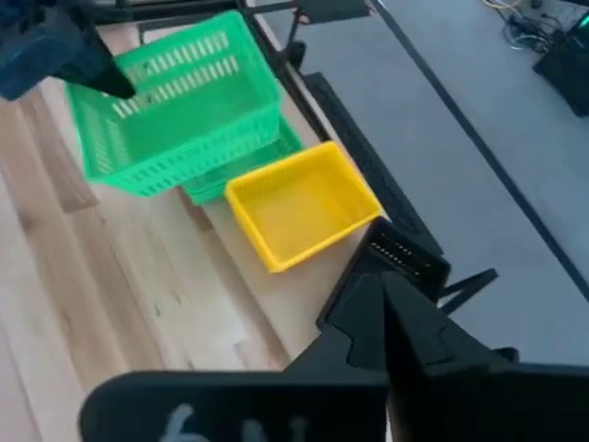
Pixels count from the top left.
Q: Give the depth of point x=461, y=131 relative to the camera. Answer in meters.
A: 2.028 m
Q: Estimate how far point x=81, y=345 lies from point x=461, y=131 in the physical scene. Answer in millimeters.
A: 2031 mm
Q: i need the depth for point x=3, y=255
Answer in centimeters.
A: 47.3 cm
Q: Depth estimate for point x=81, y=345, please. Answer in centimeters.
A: 45.2 cm
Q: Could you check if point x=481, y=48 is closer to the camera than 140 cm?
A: no
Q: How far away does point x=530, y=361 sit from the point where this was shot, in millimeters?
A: 1538 mm
